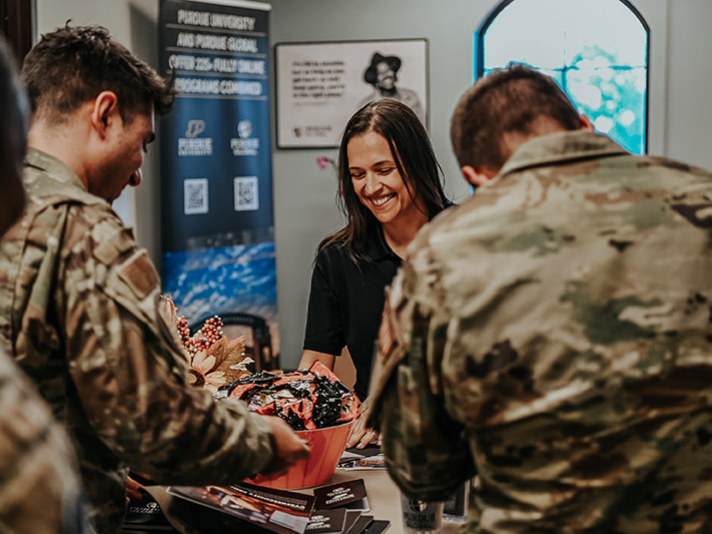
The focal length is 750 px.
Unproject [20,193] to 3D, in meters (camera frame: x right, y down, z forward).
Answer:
(-0.23, -0.05, 0.52)

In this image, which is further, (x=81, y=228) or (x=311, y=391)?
(x=311, y=391)

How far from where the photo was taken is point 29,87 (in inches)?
46.0

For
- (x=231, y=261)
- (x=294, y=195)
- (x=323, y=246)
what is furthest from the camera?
(x=294, y=195)

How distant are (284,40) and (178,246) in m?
1.90

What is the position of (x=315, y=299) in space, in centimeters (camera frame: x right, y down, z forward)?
(-13, 10, 244)

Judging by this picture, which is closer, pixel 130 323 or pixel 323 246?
pixel 130 323

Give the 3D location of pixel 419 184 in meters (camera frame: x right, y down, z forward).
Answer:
(0.20, -0.26, 2.38)

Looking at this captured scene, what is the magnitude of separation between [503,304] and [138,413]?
20.3 inches

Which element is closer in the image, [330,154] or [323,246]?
[323,246]

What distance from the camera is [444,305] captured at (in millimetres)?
949

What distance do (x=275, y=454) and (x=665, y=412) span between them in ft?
1.93

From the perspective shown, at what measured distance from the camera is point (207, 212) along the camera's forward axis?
4657mm

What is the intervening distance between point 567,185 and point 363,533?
73cm

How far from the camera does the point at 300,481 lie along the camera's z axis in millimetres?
1537

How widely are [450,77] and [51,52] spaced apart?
14.6ft

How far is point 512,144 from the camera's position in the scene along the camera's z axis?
1.10 metres

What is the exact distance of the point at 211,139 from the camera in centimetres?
464

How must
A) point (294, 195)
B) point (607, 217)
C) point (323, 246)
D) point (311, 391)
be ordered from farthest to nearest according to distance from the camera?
point (294, 195), point (323, 246), point (311, 391), point (607, 217)

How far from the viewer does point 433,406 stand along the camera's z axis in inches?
39.6

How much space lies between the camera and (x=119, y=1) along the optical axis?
176 inches

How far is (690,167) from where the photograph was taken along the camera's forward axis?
1.00 m

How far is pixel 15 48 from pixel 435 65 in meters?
2.83
